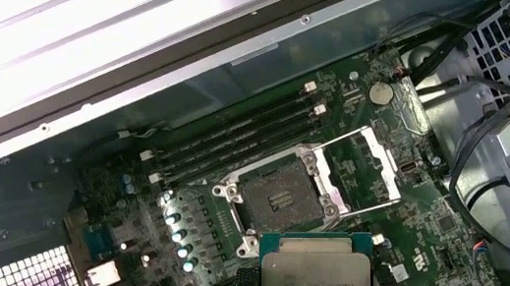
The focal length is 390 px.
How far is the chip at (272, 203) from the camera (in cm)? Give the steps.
Real size ≈ 5.8 cm
Opposite edges: (249, 213), (313, 187)
Apparent size = √((313 - 249)² + (213 - 187)²) = 69 px
Distance from the camera = focal length × real size / apparent size = 390 × 5.8 / 69 = 32.8 cm
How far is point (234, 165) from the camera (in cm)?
33.3
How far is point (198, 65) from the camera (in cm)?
18.9
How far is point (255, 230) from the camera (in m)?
0.327
